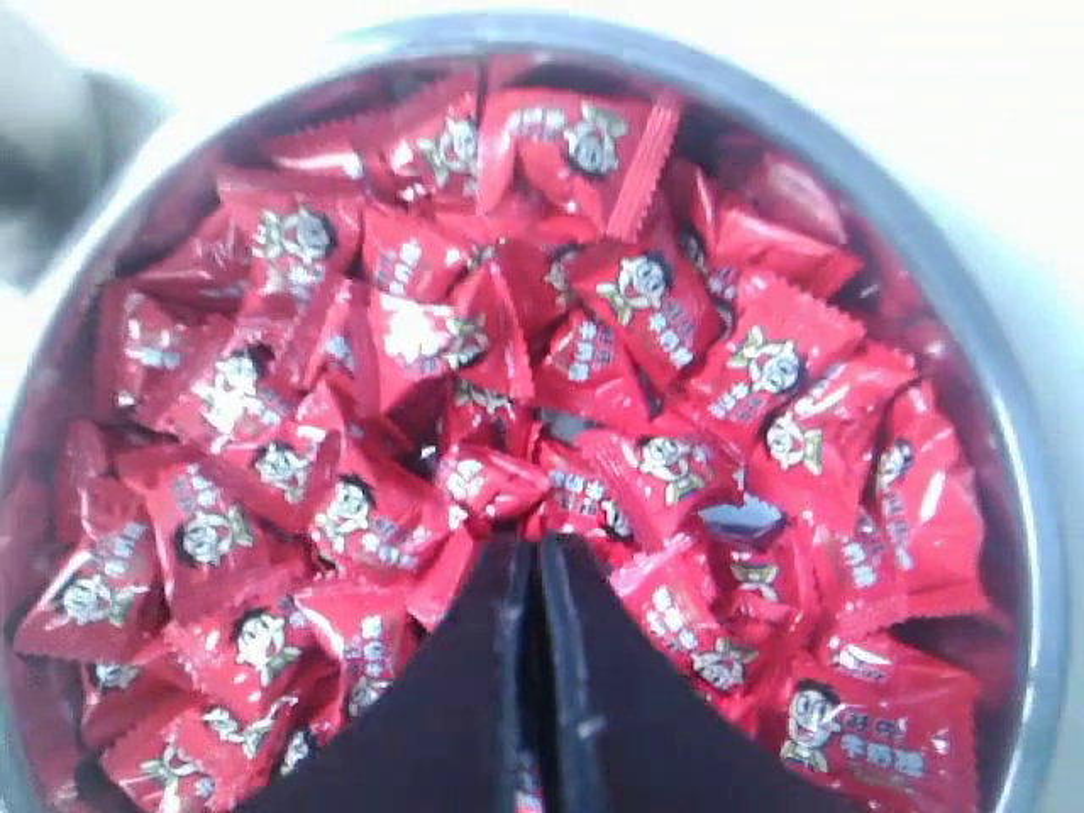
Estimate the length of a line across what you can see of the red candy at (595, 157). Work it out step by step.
Real span ≈ 4.0 cm
Edge pixels: (479, 134), (660, 170)
Span in pixels = sqrt((660 - 479)^2 + (170 - 134)^2) = 185 px
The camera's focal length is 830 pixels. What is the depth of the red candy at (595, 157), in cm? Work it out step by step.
Distance = focal length * real span / span in pixels = 830 * 4.0 / 185 = 17.9 cm
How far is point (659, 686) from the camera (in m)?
0.078
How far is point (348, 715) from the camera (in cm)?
19.4
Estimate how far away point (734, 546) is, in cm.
18.9
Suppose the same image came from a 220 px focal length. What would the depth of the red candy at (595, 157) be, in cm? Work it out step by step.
Distance = focal length * real span / span in pixels = 220 * 4.0 / 185 = 4.8 cm
